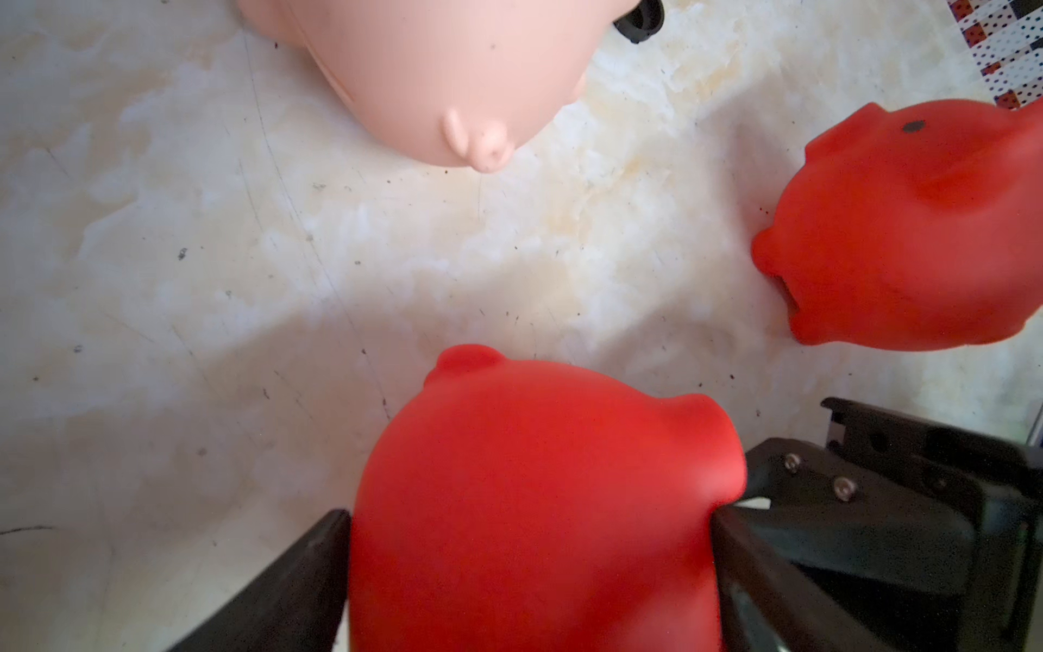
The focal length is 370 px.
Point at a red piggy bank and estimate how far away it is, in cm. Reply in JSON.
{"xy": [545, 483], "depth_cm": 7.8}
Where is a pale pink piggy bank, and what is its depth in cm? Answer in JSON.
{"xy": [454, 75], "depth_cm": 10.0}
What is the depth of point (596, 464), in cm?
8.1
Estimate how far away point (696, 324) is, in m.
0.211
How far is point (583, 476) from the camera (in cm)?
7.9
